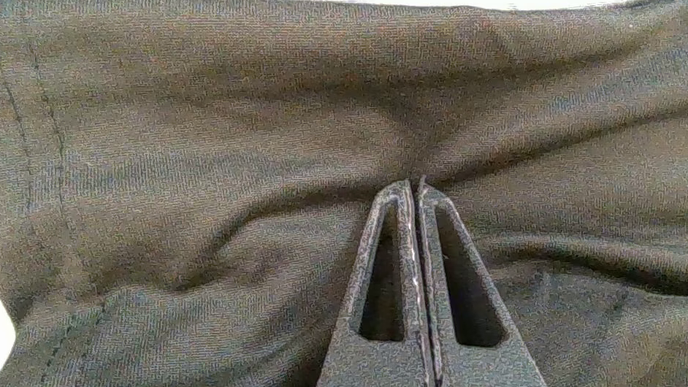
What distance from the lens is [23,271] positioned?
0.384 ft

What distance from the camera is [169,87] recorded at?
120 mm

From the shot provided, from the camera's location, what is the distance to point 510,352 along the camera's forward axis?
0.079 metres

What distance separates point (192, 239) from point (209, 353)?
1.13 inches

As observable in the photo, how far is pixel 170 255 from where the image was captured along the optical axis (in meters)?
0.121

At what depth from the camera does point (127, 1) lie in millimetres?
112

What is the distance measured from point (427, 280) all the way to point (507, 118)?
0.208ft

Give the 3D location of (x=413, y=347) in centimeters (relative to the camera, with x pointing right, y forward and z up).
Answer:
(1.2, 8.1, -2.7)

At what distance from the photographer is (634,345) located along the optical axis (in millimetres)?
134

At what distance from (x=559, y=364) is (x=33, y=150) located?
15.2 cm

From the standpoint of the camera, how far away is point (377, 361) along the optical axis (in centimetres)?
7.9

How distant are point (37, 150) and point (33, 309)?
0.040 meters

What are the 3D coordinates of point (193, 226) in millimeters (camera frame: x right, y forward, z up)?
(-37, 119, -8)

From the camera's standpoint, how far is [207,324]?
4.71 inches

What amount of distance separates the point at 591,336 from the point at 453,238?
2.65 inches

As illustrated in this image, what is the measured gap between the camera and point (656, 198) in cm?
13.9

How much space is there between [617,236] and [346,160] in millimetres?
87

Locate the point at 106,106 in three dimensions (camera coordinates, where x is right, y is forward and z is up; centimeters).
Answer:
(-5.8, 12.0, 2.1)
